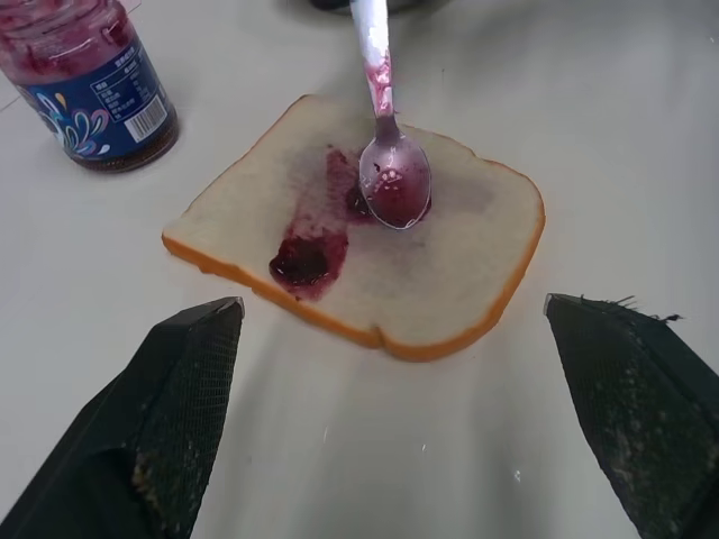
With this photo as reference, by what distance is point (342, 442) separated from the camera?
0.14 m

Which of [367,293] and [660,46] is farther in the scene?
[660,46]

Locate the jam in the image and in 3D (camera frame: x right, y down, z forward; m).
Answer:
(305, 255), at (-0.022, -0.006, 0.178)

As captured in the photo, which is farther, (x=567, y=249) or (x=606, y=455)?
(x=567, y=249)

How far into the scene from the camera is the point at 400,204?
0.568ft

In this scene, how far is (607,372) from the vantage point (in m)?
0.08

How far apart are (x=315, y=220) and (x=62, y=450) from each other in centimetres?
14.1

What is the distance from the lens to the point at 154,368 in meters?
0.07

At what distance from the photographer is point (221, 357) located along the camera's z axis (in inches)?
3.52

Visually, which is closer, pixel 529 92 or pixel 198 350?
pixel 198 350

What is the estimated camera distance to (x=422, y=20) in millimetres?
286

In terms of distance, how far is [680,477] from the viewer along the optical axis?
0.06 meters

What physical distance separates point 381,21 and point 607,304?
0.350 ft

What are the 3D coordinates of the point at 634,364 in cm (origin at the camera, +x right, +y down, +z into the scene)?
(4.3, 1.5, 6.9)

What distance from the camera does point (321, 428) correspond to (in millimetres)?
148

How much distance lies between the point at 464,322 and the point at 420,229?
0.05m

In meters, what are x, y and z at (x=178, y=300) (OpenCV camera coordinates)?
(-0.074, 0.012, 0.182)

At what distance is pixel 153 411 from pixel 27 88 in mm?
194
